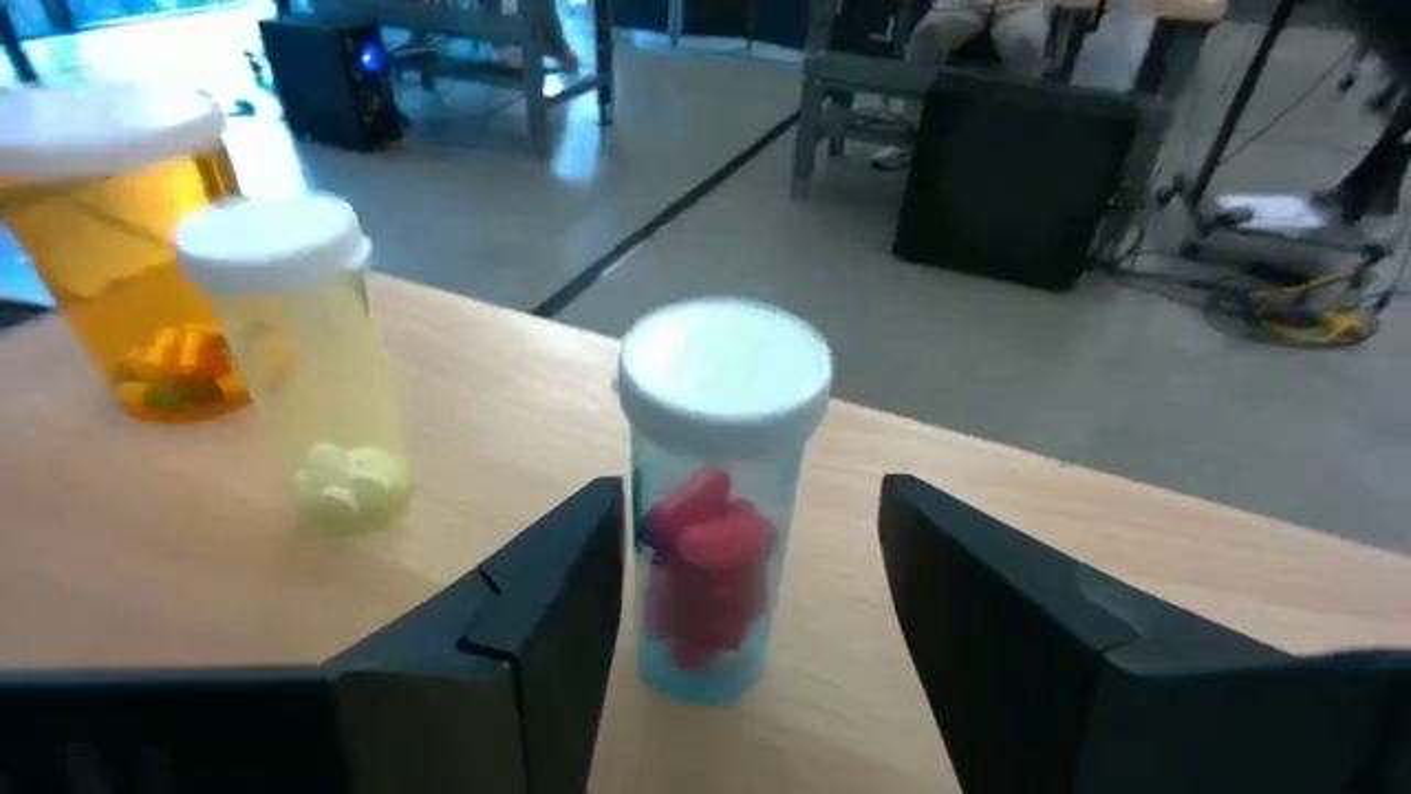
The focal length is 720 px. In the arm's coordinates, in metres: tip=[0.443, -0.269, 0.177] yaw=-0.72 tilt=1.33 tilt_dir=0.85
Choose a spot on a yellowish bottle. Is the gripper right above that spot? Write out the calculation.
Yellowish bottle: pixel (276, 252)
Spot straight below the gripper: (771, 517)
Offset right in the image ≈ -0.079 m
Offset up in the image ≈ 0.025 m
Image right, in the arm's axes = (cos(yaw), sin(yaw)) = (cos(-0.72), sin(-0.72)) = (0.752, -0.659)
Image up, in the arm's axes = (-sin(yaw), cos(yaw)) = (0.659, 0.752)
Move = offset right × image right + offset up × image up = -0.079 × (0.752, -0.659) + 0.025 × (0.659, 0.752) = (-0.043, 0.071) m
Goal = tip + move = (0.443, -0.269) + (-0.043, 0.071) = (0.400, -0.198) m
Length of the move = √((-0.043)² + 0.071²) = 0.083 m
Lined up (within 0.02 m)? 0.083 ≥ 0.02, so no
